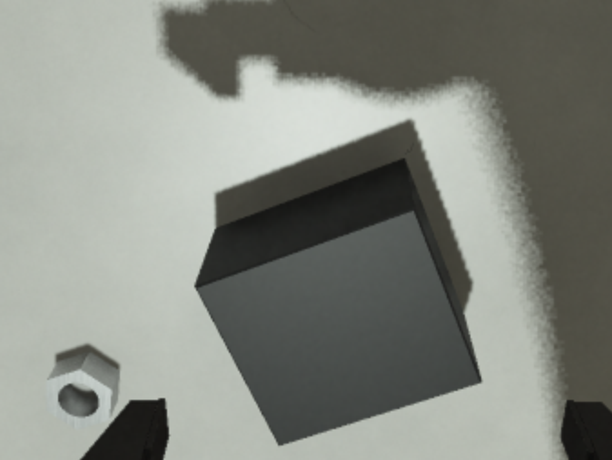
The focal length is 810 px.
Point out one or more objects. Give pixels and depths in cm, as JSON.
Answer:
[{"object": "nut", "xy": [80, 404], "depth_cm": 33.6}, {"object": "box", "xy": [338, 304], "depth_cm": 26.4}]

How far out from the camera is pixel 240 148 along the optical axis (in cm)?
29.4

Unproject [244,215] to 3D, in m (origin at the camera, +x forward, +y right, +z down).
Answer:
(0.305, -0.023, -0.005)

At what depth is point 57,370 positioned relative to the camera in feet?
1.07

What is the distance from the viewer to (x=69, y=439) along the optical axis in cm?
35.1

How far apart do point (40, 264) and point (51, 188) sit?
0.108 ft

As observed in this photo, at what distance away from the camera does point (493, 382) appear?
33.0cm

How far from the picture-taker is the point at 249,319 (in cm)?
26.7

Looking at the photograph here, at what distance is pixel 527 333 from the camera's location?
0.32 metres

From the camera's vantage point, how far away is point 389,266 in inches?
10.13

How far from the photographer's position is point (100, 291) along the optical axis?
321 millimetres

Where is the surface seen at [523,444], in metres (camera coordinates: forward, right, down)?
(0.342, 0.093, 0.091)
